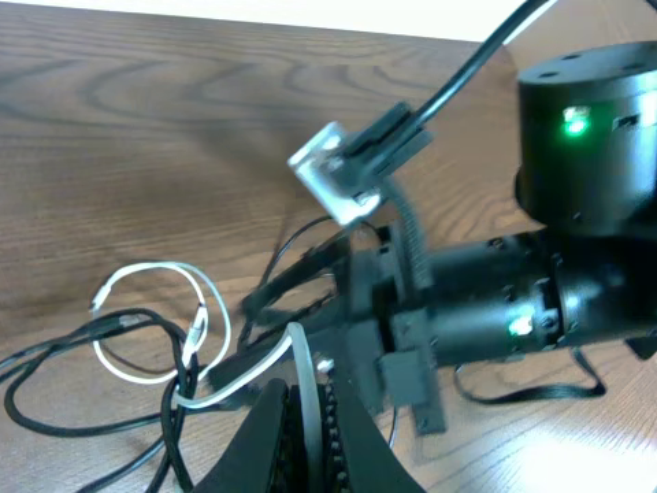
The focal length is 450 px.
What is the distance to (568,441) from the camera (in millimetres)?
628

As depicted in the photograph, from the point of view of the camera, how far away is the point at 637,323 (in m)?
0.186

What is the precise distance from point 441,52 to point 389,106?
0.684ft

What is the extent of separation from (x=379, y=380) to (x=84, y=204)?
1.104 ft

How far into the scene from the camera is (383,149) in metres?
0.180

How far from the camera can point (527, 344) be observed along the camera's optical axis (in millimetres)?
193

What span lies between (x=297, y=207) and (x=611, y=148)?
0.384 metres

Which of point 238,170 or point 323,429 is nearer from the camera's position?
point 323,429

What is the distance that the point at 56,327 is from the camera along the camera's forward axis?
1.146 ft

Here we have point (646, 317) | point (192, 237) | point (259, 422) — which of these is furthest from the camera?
point (192, 237)

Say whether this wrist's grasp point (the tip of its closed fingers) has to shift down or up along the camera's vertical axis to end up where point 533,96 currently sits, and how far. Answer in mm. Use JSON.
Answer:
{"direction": "up", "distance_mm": 88}

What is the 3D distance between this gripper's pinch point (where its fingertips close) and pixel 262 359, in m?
0.096

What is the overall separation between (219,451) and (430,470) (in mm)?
245

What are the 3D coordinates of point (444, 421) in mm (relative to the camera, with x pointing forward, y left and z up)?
(182, -47, -71)

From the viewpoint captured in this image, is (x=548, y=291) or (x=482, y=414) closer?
(x=548, y=291)

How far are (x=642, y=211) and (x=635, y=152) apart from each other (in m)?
0.024

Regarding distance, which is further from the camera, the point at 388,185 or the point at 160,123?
the point at 160,123

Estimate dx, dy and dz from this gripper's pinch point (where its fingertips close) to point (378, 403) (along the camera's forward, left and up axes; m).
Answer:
(0.079, -0.024, -0.027)

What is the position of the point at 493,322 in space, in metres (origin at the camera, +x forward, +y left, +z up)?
(0.191, -0.070, -0.032)

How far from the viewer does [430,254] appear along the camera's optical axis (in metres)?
0.211

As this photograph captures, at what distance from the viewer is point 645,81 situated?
0.142 m

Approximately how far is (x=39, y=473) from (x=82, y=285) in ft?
0.474

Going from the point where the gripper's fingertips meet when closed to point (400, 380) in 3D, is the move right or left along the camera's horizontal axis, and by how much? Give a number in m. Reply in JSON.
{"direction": "right", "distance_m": 0.033}

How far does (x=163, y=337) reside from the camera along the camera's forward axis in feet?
1.282

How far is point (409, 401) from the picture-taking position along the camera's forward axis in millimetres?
177

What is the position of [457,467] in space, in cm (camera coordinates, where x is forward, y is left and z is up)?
(51.5, -14.8, -25.5)

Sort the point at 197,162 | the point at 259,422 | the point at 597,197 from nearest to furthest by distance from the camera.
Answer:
the point at 259,422
the point at 597,197
the point at 197,162
